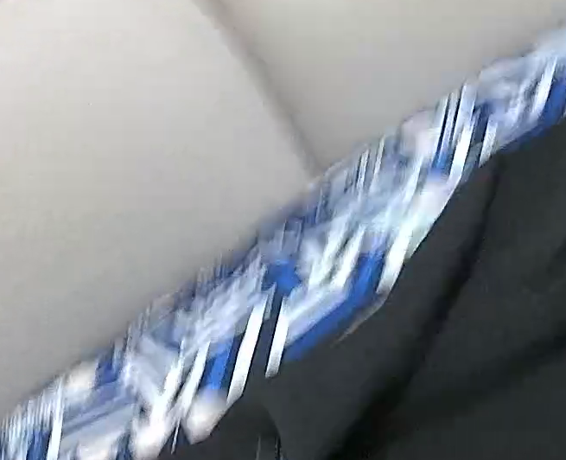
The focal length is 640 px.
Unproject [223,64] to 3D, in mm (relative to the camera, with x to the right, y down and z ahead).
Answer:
(-35, -97, 369)

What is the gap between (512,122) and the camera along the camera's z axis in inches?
13.19

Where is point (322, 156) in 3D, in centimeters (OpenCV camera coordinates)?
(2.4, -4.5, 39.2)

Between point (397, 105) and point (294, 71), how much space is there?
66mm

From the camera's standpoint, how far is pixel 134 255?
13.90 inches

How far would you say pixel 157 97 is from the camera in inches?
14.06

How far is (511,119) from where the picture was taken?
33.8 cm

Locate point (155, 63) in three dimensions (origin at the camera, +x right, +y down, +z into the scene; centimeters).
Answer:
(-7.3, -9.6, 35.8)

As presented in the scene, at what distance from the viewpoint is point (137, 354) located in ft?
1.12

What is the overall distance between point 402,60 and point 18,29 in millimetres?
231

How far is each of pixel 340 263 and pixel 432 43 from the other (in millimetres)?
170

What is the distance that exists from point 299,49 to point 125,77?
104 millimetres

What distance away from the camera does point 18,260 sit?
33.5cm

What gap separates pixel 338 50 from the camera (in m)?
0.38

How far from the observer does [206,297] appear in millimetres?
350

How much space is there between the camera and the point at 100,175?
1.140 feet

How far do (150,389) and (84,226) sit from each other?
103 mm

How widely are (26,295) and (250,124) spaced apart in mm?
159
